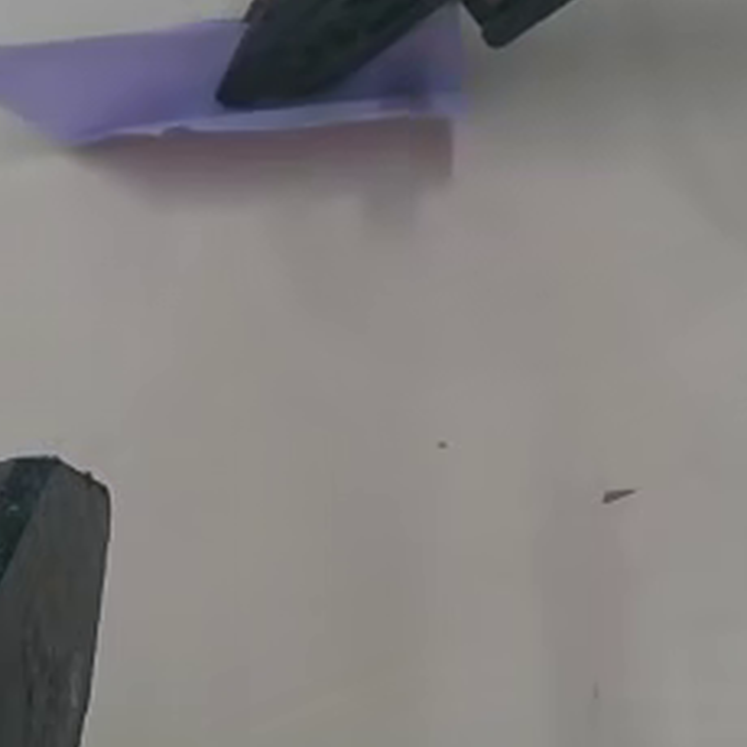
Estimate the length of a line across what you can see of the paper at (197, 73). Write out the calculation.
Real span ≈ 2.9 cm
Endpoints: (194, 22), (201, 133)
Span in pixels = √((201 − 194)² + (133 − 22)²) = 111 px
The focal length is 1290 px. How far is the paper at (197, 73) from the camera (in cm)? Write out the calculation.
Depth = focal length × real span ÷ span in pixels = 1290 × 2.9 ÷ 111 = 33.7 cm
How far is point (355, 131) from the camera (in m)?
0.36
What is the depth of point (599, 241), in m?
0.33
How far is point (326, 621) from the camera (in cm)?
25.8
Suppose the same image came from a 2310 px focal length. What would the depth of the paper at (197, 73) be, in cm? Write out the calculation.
Depth = focal length × real span ÷ span in pixels = 2310 × 2.9 ÷ 111 = 60.4 cm
